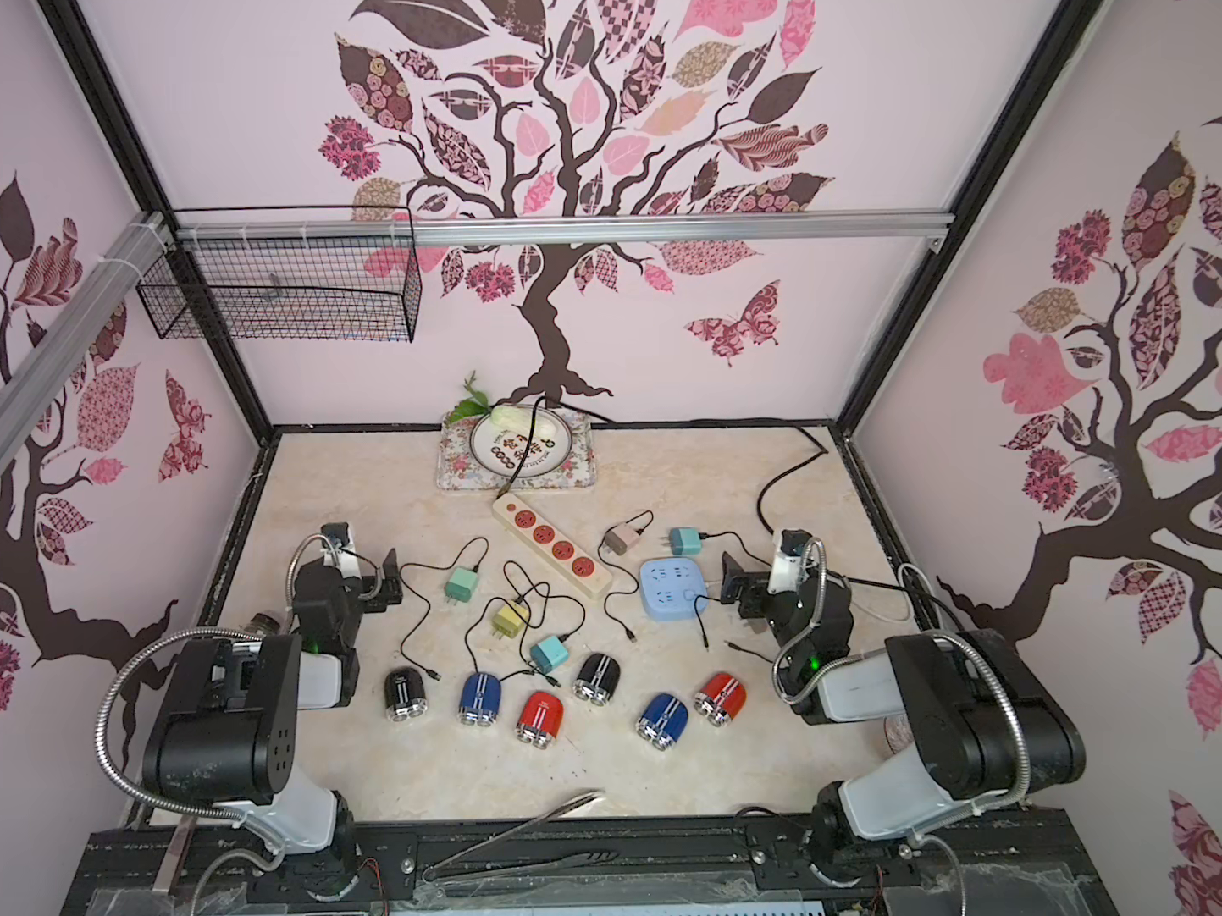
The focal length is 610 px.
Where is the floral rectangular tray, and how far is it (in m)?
(457, 468), 1.159 m
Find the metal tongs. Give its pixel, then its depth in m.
(561, 808), 0.789 m
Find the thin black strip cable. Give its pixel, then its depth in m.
(596, 422), 1.252 m
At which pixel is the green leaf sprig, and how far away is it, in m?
(478, 405), 1.211 m
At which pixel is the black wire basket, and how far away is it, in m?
(268, 274), 0.956 m
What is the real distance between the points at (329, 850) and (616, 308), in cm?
89.7
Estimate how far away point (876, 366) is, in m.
1.140
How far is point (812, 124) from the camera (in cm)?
85.6
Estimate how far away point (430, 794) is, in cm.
81.2
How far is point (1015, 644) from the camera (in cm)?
86.3
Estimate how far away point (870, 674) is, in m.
0.608
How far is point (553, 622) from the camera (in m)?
0.964
